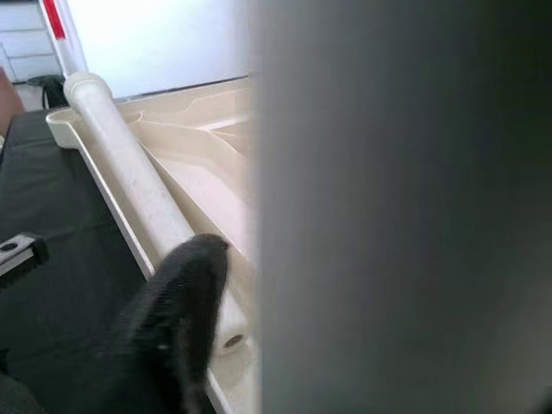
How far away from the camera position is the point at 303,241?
10.1 cm

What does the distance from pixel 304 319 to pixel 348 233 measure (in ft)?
0.163

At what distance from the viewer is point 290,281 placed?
11.3 cm

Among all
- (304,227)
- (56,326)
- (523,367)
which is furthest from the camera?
(56,326)

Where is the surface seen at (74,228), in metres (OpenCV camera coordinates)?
(-0.203, 0.029, 0.349)

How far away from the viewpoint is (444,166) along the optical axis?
0.198 ft

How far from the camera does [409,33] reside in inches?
2.38

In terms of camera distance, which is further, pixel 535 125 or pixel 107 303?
pixel 107 303

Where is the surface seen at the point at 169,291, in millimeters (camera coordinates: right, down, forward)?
(-23, 20, 74)

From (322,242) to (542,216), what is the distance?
48 millimetres

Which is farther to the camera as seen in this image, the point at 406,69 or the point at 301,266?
the point at 301,266

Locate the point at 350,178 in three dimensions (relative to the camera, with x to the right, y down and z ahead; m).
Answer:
(0.016, -0.005, 0.077)

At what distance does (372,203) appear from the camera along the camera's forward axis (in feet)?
0.237

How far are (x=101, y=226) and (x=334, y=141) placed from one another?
0.331 m

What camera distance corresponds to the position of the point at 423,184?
6.3cm

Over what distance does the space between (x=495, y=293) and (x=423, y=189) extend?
0.024 meters

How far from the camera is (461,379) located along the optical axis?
7.3 centimetres

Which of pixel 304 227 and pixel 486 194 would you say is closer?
pixel 486 194

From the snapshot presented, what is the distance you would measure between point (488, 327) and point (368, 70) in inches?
2.18

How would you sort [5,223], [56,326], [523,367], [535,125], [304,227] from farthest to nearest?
1. [5,223]
2. [56,326]
3. [304,227]
4. [523,367]
5. [535,125]

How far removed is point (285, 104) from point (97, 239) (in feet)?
0.924

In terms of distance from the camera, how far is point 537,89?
0.167ft

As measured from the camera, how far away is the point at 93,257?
0.312 m
